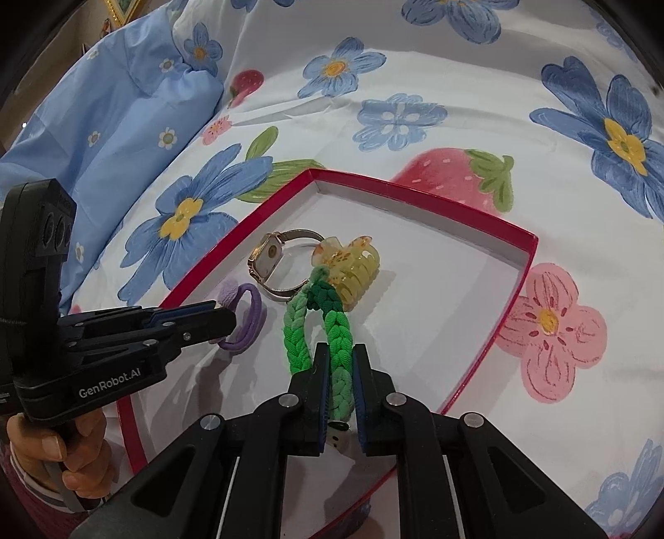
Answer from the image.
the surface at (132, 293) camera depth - 25 cm
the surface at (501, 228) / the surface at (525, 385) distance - 9 cm
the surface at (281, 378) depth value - 14 cm
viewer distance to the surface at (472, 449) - 5 cm
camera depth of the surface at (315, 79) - 31 cm
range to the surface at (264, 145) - 31 cm
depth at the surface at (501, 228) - 13 cm
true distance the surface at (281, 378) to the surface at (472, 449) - 12 cm
